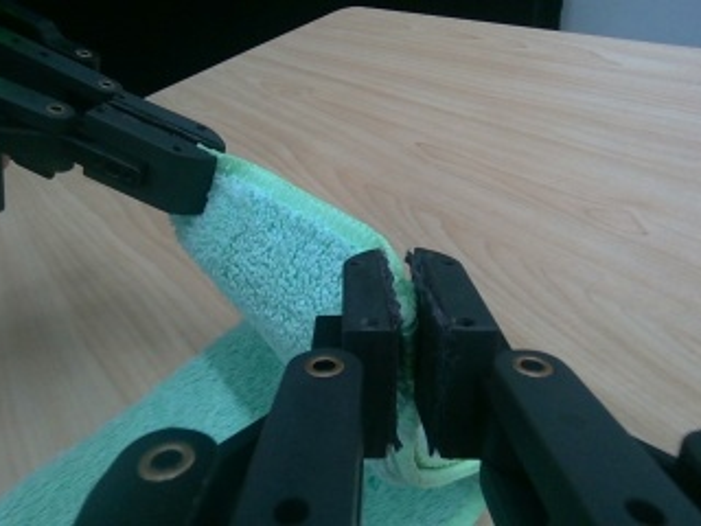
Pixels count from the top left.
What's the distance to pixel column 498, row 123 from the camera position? Approx. 326 mm.
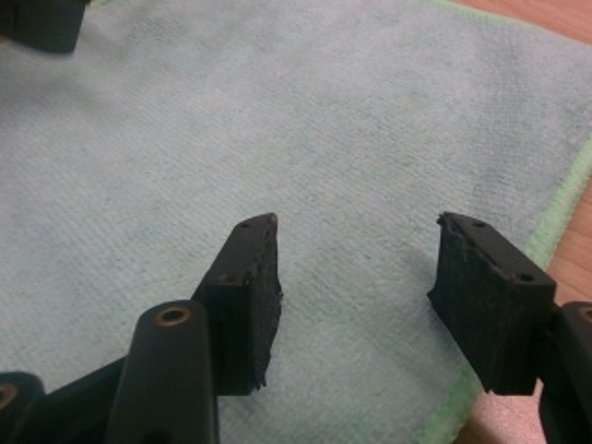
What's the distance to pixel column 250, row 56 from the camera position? Approx. 186 mm.
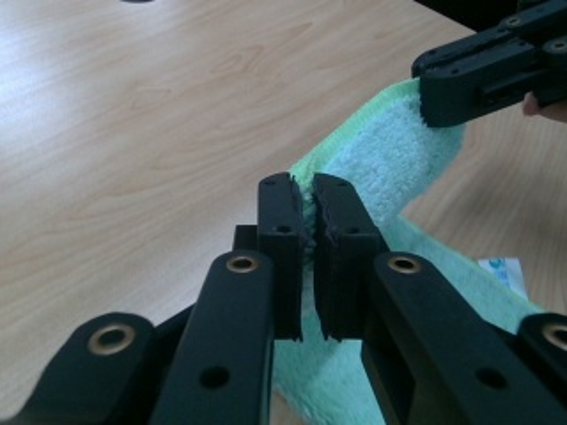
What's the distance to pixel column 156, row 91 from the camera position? Approx. 264 mm.
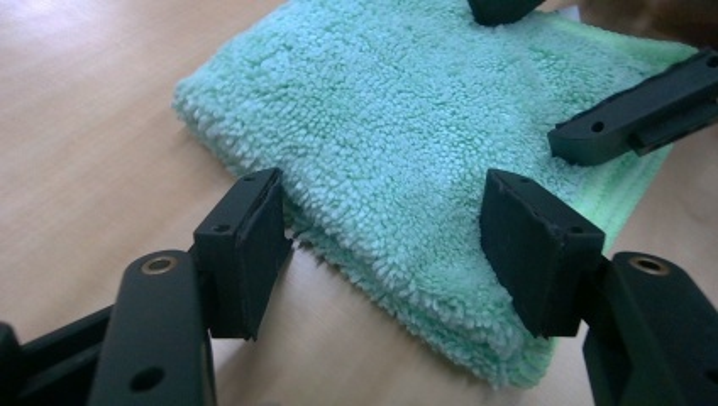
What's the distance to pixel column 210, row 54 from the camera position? Approx. 132 mm.
